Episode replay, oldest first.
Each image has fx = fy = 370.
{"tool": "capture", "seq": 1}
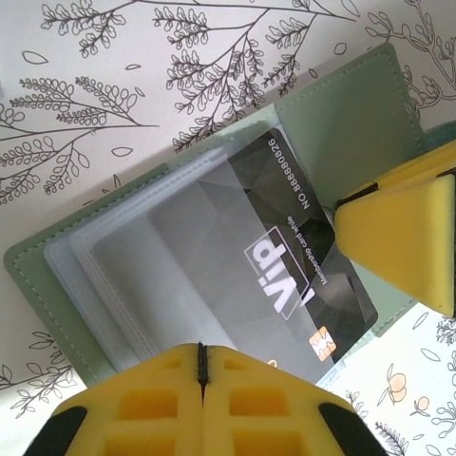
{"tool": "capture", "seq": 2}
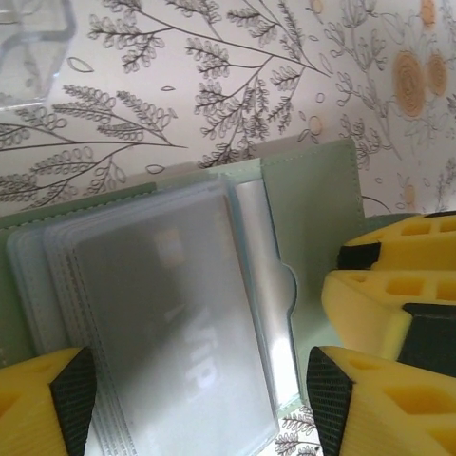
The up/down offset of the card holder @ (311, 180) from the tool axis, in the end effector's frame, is 21 mm up.
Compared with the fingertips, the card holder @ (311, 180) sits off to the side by 48 mm to the right.
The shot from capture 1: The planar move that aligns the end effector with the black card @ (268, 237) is 22 mm to the right and 15 mm up.
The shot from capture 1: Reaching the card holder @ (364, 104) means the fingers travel 63 mm to the right, 53 mm up and 78 mm forward.
